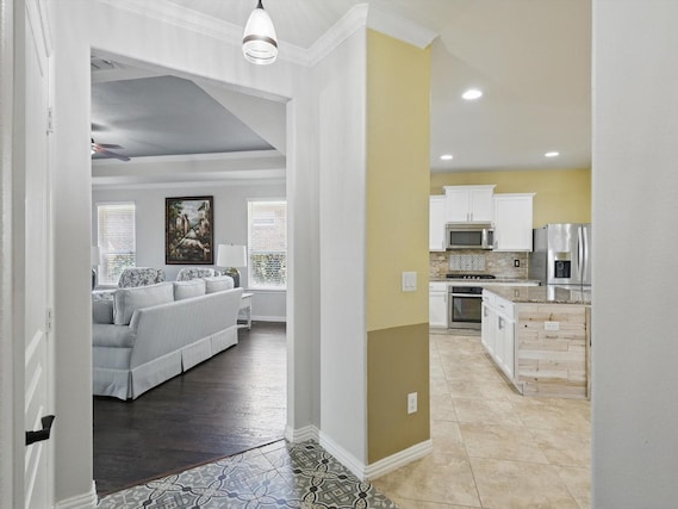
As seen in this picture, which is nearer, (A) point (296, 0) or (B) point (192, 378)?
(A) point (296, 0)

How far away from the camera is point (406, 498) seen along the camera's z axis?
2.01m

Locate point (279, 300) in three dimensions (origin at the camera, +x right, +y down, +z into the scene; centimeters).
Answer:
(-112, 88, 710)

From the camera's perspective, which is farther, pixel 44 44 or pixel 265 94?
pixel 265 94

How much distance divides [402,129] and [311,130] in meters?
0.65

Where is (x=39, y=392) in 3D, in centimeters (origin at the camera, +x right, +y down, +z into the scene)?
(-105, 49, 132)

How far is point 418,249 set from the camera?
2399 mm

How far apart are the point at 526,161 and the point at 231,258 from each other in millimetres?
5044

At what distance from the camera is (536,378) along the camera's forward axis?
3511 mm

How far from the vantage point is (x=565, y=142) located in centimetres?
489

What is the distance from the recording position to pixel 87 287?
6.26 ft

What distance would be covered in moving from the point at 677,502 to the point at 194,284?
4.36 metres

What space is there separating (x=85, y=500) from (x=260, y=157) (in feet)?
17.3

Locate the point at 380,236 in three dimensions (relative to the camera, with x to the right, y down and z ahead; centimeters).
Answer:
(25, -11, 223)

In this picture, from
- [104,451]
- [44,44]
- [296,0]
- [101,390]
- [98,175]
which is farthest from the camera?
[98,175]

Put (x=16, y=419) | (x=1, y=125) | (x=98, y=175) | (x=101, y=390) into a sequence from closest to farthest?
1. (x=1, y=125)
2. (x=16, y=419)
3. (x=101, y=390)
4. (x=98, y=175)

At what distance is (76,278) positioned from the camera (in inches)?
73.4

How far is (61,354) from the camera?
5.95ft

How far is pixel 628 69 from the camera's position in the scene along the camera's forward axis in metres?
0.73

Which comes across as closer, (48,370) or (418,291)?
(48,370)

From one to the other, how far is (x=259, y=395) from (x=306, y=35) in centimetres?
295

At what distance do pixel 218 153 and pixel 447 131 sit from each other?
149 inches

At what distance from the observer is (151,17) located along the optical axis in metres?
2.06
